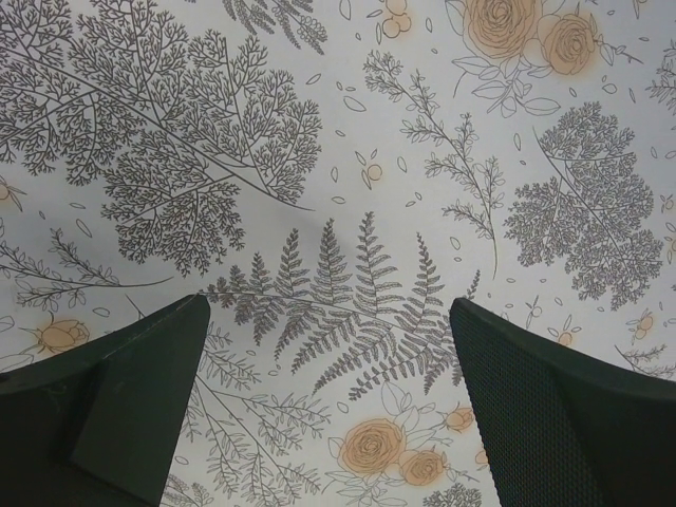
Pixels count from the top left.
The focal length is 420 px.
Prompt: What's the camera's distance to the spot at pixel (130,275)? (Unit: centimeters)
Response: 18.4 cm

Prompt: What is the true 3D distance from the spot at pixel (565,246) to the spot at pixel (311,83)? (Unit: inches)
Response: 6.5 in

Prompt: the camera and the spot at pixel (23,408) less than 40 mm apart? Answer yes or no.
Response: no

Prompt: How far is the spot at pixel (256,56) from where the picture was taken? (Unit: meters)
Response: 0.170 m

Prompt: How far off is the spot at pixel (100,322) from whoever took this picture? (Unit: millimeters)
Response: 187 mm

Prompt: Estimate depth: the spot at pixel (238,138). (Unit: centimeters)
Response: 17.8 cm

